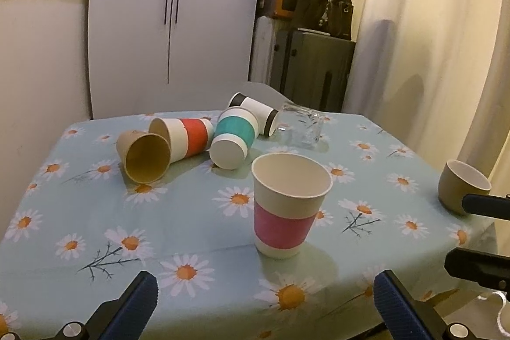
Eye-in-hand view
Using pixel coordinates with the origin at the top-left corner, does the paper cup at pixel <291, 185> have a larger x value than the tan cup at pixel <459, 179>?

no

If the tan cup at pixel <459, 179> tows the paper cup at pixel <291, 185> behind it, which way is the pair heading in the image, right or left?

right

